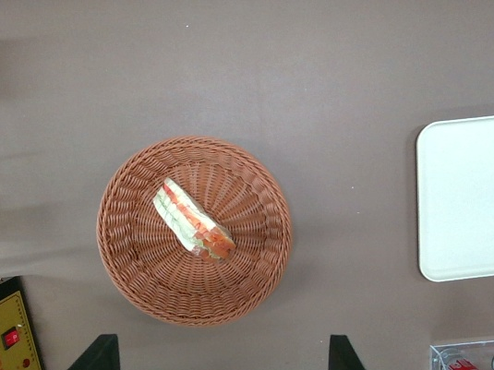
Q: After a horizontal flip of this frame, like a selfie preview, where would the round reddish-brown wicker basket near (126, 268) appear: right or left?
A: Right
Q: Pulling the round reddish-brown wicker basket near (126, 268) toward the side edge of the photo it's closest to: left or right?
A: Left
